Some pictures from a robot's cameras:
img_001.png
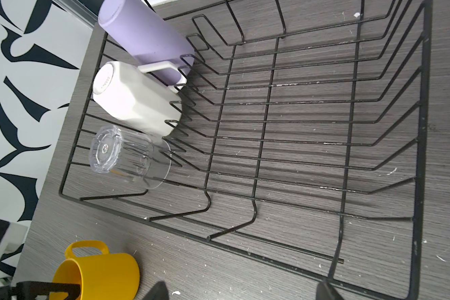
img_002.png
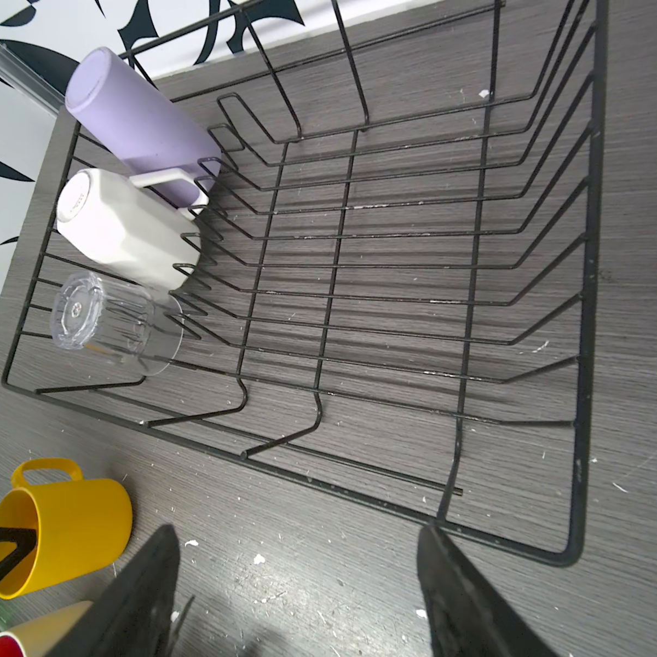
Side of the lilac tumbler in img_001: left.
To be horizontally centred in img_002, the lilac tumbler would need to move right.
